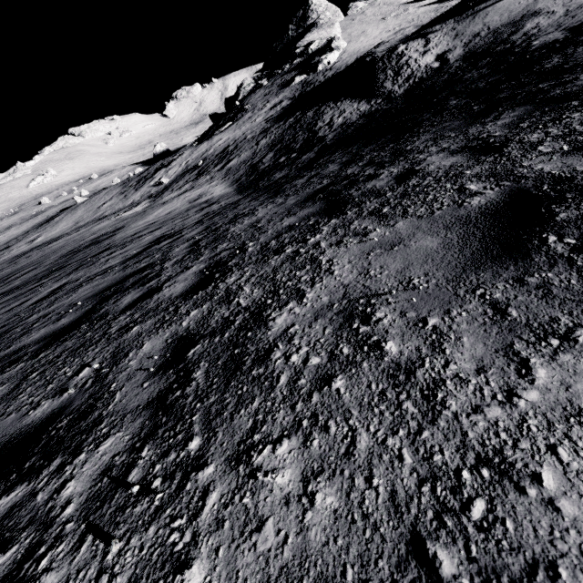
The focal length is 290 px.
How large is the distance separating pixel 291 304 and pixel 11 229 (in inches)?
2687

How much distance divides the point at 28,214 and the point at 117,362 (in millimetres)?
83682

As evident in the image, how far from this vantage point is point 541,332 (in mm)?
1305

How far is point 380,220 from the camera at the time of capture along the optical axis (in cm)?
312

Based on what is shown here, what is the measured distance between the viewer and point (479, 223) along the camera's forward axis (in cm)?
231

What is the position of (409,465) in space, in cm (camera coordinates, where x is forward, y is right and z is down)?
(104, 42, 62)

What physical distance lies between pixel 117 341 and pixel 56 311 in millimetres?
3337

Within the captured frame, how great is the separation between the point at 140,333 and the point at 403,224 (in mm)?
2777

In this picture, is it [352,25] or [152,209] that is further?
[352,25]

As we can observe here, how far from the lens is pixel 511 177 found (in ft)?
9.31

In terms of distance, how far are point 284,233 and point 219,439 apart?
10.2 feet

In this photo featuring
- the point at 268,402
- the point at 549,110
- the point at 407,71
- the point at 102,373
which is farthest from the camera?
the point at 407,71

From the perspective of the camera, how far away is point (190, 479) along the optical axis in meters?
1.30

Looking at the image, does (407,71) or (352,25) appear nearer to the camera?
(407,71)

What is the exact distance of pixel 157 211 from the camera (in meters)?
16.5

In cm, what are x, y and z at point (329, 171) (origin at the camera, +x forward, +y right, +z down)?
(771, 100, -317)

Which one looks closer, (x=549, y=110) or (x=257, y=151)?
(x=549, y=110)

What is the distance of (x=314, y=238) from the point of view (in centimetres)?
343

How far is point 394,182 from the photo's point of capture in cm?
422

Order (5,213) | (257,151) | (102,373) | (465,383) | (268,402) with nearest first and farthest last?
(465,383)
(268,402)
(102,373)
(257,151)
(5,213)

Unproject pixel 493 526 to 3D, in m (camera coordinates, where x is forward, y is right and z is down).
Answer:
(0.83, 0.58, 0.67)

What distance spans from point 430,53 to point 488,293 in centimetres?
2274

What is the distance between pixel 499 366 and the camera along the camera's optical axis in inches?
48.8
